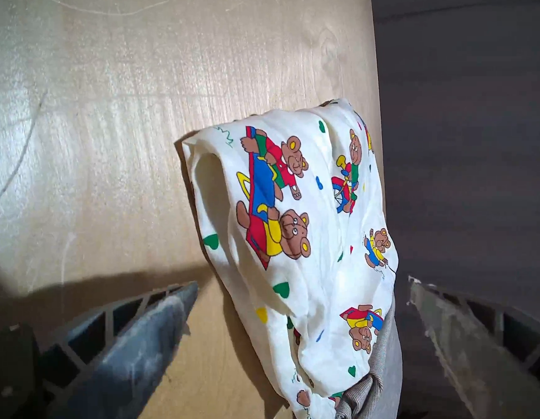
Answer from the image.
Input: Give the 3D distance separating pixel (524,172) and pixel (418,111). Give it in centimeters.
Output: distance from pixel (524,172) to pixel (418,111) is roughly 35.3 centimeters
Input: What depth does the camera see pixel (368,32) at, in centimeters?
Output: Pixel (368,32) is at a depth of 40.4 centimeters.
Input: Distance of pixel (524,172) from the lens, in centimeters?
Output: Relative to the camera, pixel (524,172) sits at a depth of 72.5 centimeters.
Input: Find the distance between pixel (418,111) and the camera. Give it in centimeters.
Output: The estimated depth of pixel (418,111) from the camera is 84.8 centimeters.
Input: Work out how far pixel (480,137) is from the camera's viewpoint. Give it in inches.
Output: The z-distance from the camera to pixel (480,137) is 30.2 inches.
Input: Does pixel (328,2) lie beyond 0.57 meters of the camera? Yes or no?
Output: no
